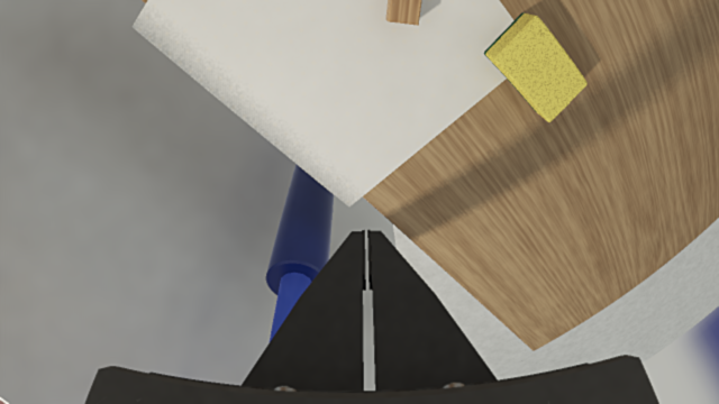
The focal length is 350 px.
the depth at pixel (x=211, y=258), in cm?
60.8 cm
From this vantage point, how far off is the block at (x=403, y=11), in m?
0.285 m
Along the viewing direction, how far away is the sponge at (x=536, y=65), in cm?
30.4 cm
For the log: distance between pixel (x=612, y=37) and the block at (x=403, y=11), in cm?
26.2 cm
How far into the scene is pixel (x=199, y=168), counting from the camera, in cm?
72.2 cm
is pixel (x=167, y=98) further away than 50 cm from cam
Yes
